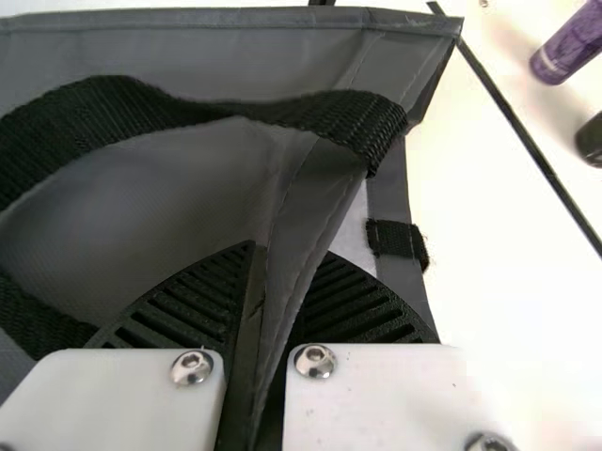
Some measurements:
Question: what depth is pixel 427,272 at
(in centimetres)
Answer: 36.8

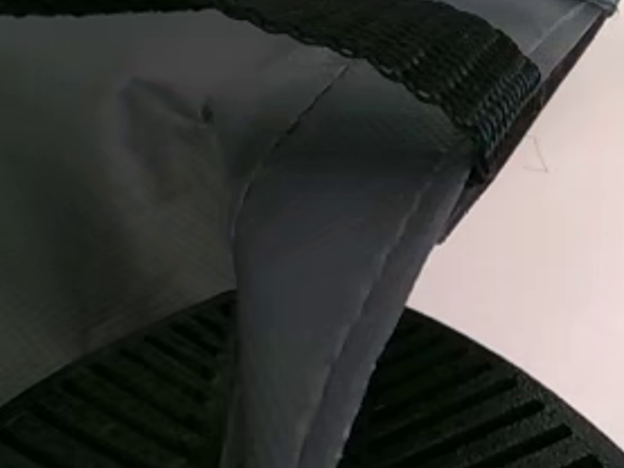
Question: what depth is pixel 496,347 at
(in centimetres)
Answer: 39.8

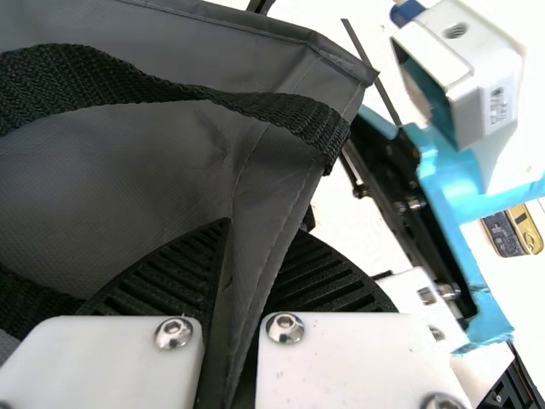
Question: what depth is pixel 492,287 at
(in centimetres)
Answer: 52.0

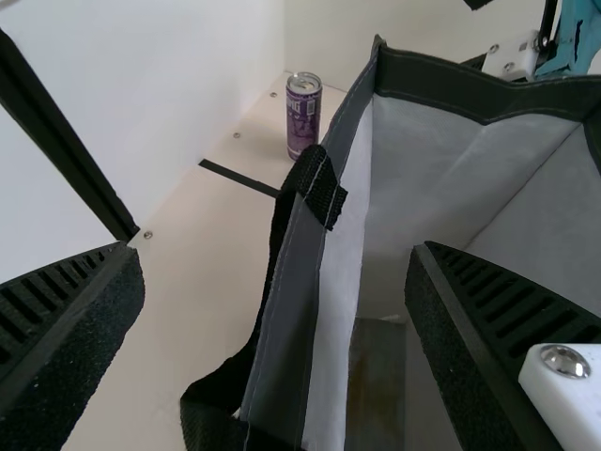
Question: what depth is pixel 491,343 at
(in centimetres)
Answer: 7.4

